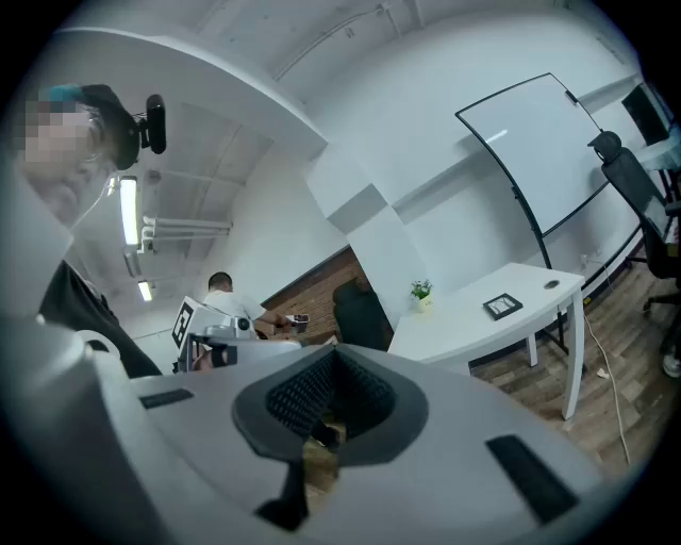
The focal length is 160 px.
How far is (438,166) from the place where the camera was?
87.5cm

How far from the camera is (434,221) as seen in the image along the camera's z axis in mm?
1075

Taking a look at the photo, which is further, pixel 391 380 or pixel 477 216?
pixel 477 216

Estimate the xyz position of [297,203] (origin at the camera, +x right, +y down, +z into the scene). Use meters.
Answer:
(-0.434, -0.675, 1.563)

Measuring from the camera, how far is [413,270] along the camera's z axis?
1.029 meters

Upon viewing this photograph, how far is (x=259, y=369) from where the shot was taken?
2.49 inches

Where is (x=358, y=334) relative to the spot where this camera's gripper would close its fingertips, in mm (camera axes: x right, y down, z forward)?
(163, 500, 1193)

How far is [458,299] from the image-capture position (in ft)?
2.507

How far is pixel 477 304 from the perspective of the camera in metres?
0.583

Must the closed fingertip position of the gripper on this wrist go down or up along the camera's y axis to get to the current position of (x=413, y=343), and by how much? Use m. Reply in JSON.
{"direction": "down", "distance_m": 0.260}

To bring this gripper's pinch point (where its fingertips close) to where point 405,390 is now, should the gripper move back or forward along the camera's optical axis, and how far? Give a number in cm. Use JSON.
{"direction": "back", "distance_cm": 5.3}

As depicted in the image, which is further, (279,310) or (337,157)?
(279,310)

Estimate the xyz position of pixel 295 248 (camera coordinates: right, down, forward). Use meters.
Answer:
(-0.461, -0.217, 1.634)

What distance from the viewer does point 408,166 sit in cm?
97.7

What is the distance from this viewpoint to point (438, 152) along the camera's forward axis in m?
0.857

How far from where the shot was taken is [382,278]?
114.7 cm

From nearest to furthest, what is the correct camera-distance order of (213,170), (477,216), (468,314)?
(468,314) < (477,216) < (213,170)

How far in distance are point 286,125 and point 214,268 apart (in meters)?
3.154

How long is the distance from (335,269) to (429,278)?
2.857ft

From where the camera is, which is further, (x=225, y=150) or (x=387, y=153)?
(x=225, y=150)

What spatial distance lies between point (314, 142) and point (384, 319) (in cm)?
146.6

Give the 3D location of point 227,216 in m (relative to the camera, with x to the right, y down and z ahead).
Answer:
(-1.929, -0.906, 2.368)

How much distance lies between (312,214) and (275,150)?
111.8 centimetres

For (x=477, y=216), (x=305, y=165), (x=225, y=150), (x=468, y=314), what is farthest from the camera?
(x=225, y=150)

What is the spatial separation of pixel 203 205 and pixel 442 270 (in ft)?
10.381

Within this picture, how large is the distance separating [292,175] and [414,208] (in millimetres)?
1297

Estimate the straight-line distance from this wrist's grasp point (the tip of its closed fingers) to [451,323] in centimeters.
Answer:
70.3
